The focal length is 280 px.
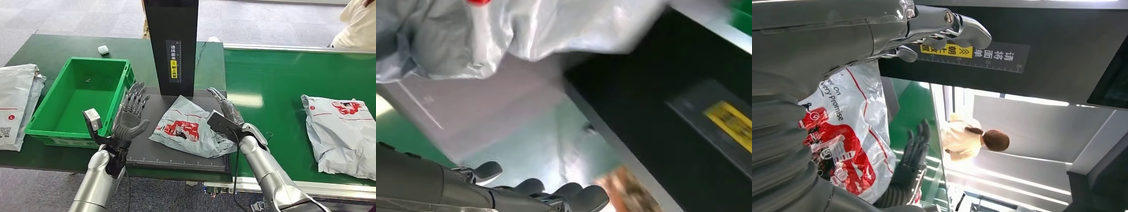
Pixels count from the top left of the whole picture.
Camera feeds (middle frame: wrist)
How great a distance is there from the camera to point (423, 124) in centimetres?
22.5

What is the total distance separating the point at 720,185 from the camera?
20.2 centimetres

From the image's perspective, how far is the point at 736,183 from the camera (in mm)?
201

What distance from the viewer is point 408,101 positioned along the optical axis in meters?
0.20

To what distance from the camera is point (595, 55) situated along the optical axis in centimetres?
29.0

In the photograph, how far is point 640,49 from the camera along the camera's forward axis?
0.945 ft

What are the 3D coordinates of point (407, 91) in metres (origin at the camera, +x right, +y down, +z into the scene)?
(-0.115, -0.011, 0.197)

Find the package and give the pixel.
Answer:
(516,7)

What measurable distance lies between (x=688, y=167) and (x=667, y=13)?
0.575 feet

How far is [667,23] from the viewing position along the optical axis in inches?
11.96

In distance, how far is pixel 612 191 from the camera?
3.283ft

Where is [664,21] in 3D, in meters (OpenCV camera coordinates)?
(0.102, -0.088, 0.306)
